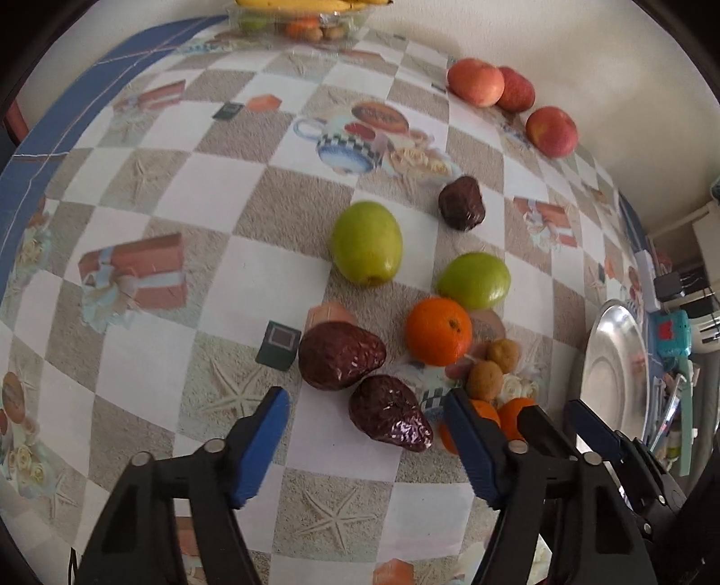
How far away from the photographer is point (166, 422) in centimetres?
11.6

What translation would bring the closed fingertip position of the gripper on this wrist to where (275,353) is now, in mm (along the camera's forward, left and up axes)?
(10, 47, 15)

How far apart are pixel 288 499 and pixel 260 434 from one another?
7.9cm

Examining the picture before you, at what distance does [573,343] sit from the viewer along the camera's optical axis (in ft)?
0.69

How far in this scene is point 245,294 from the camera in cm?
14.3

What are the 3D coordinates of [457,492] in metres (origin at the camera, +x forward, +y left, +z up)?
(0.151, -0.063, -0.118)

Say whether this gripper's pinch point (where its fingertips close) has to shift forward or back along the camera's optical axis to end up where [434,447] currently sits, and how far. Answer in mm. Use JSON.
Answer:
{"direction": "forward", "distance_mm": 23}

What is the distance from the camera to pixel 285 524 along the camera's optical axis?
0.12m

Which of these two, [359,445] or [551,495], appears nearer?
[551,495]

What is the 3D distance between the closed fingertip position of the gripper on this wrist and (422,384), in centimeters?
4.6

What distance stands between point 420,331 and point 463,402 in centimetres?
4.9

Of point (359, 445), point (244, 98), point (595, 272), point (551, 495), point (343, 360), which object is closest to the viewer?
point (551, 495)

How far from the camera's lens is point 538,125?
0.24m

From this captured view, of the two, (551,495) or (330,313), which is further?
(330,313)

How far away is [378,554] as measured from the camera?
0.414 feet

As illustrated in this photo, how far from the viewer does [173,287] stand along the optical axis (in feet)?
0.43

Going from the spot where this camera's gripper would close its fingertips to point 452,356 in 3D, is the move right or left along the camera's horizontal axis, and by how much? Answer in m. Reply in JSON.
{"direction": "right", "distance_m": 0.047}

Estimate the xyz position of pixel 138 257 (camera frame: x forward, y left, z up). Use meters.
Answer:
(0.127, 0.141, 0.037)

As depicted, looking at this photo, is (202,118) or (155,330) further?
(202,118)

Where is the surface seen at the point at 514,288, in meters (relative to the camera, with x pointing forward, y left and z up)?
(0.197, -0.120, 0.022)

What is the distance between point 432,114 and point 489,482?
0.29 m

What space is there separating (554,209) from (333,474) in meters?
0.32

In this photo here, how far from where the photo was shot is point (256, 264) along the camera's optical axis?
0.486 feet

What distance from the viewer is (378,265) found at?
13.4 cm

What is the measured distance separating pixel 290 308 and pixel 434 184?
0.15m

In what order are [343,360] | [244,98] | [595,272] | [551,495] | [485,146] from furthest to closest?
1. [595,272]
2. [485,146]
3. [244,98]
4. [343,360]
5. [551,495]

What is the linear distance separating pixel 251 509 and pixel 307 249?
0.510 feet
